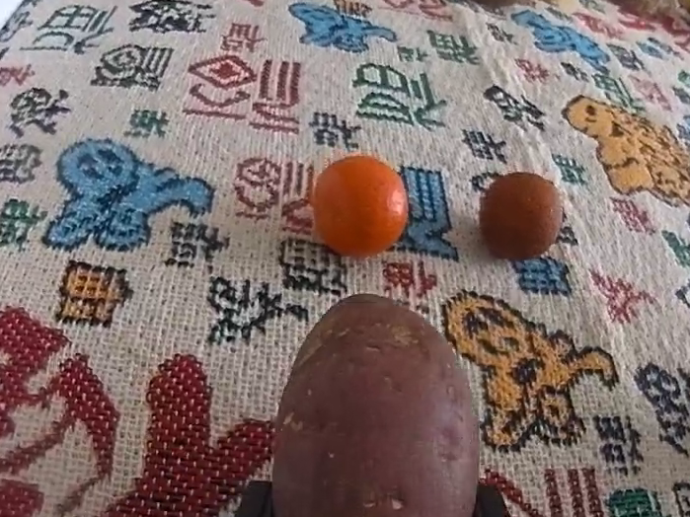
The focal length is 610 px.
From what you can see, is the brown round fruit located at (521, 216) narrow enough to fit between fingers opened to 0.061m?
Yes
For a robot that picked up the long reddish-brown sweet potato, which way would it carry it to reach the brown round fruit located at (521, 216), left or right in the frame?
Right
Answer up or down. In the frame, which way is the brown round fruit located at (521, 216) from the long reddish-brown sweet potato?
Up
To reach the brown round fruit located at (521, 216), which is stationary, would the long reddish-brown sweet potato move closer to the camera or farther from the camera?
Farther
